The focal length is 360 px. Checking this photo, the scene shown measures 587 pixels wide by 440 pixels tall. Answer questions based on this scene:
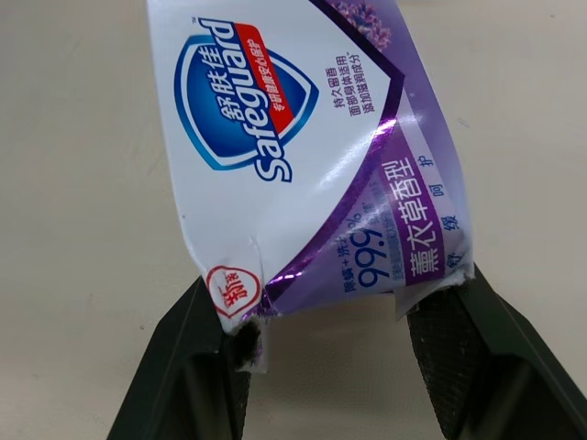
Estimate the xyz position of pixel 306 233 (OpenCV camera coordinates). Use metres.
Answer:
(0.002, 0.002, 0.067)

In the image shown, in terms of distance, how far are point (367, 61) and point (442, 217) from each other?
0.135 ft

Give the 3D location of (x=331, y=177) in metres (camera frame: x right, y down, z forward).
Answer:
(0.007, -0.009, 0.071)

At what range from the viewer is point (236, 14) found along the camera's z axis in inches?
3.43

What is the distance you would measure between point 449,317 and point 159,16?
3.75 inches

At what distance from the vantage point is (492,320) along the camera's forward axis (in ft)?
0.209

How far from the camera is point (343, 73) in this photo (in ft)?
0.268

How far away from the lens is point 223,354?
2.50 inches

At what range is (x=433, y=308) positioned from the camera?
0.248 ft

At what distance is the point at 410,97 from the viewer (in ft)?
0.259

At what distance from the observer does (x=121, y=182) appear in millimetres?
118

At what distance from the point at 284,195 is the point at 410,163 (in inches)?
1.02

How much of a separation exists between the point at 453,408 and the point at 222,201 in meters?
0.062

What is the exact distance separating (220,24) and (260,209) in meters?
0.049

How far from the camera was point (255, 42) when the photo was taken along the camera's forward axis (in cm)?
8.3

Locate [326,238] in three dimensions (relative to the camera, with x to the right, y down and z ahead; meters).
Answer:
(0.005, 0.003, 0.065)

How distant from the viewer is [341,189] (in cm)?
6.9
